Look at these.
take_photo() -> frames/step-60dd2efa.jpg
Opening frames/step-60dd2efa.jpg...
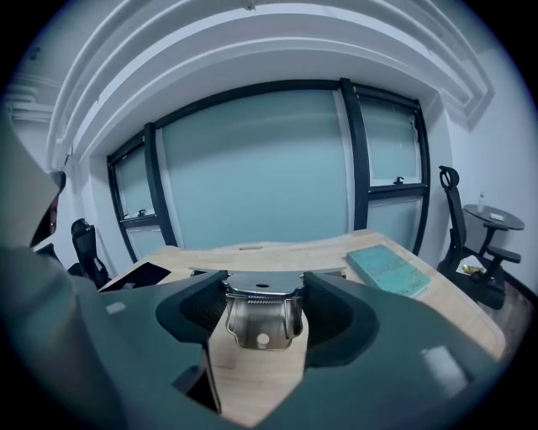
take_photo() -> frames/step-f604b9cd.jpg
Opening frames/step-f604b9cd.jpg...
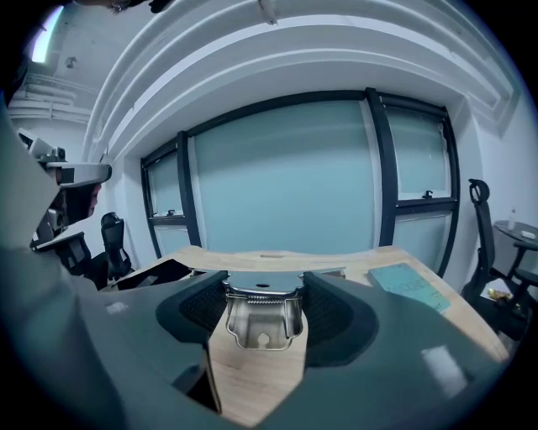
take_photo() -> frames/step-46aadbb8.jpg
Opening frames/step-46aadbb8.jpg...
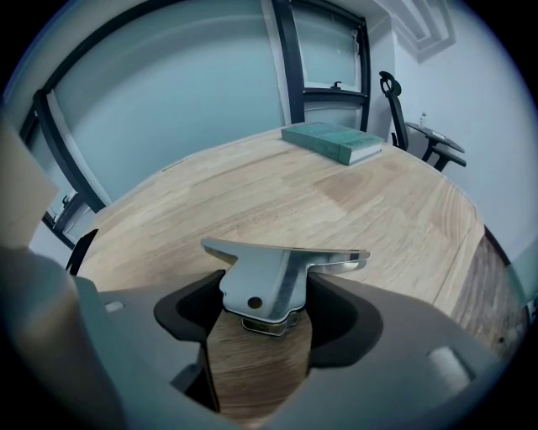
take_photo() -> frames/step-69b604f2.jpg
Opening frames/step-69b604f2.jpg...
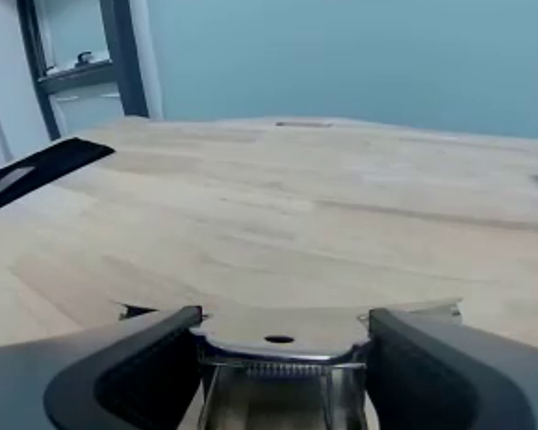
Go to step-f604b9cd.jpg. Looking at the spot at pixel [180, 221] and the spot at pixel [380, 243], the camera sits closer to the spot at pixel [380, 243].
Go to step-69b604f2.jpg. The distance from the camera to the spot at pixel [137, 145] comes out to 53.8 cm.
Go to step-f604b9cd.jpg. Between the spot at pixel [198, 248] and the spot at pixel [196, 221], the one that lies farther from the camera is the spot at pixel [196, 221].
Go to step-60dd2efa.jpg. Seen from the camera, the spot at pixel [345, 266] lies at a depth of 38.3 cm.
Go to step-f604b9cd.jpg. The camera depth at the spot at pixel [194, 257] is 65.6 cm.
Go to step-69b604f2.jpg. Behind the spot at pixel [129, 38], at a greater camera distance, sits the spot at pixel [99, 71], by 15.2 cm.
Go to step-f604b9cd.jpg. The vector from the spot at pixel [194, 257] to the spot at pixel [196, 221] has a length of 58.8 cm.
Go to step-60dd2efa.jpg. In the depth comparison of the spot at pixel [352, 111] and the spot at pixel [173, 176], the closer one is the spot at pixel [352, 111].
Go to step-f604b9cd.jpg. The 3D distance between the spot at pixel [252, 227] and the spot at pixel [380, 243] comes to 98.7 cm.
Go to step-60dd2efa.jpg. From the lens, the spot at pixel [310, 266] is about 42.8 cm away.
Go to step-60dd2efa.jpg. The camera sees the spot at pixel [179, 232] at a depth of 104.2 cm.
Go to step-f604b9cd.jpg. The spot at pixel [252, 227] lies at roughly 101.8 cm from the camera.
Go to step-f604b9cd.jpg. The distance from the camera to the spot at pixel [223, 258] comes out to 63.7 cm.
